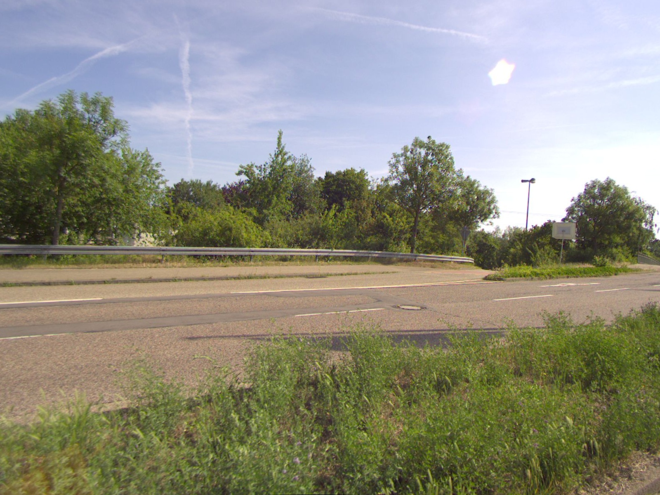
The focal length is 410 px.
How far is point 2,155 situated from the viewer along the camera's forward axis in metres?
17.3

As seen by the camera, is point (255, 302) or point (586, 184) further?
point (586, 184)

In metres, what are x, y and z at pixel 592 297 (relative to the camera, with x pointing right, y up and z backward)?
(7.14, -1.30, -11.30)

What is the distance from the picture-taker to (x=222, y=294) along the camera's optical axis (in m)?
9.54

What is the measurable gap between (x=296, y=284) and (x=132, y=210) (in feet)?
37.4

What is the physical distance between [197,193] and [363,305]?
30.9 m

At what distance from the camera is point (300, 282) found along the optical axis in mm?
12777

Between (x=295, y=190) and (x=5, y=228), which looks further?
(x=295, y=190)

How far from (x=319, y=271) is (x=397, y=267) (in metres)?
5.88

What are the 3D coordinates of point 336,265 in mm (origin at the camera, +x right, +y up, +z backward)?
(312, -820, -19821)

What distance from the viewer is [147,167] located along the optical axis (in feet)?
68.7

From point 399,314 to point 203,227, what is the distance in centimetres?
1349

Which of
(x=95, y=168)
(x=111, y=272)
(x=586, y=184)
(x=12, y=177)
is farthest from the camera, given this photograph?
(x=586, y=184)

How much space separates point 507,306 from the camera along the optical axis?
903 cm

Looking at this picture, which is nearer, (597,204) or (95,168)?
(95,168)

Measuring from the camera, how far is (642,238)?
50.7 metres

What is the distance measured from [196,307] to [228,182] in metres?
37.1

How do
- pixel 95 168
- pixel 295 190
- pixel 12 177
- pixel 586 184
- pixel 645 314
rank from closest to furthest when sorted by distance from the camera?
pixel 645 314, pixel 95 168, pixel 12 177, pixel 586 184, pixel 295 190

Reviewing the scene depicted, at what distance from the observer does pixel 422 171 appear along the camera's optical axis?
82.4 ft

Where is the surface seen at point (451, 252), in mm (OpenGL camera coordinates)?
(9866, -397, -33453)

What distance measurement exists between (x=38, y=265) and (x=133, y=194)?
6841mm

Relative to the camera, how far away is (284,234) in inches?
908

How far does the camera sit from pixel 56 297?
8571 mm
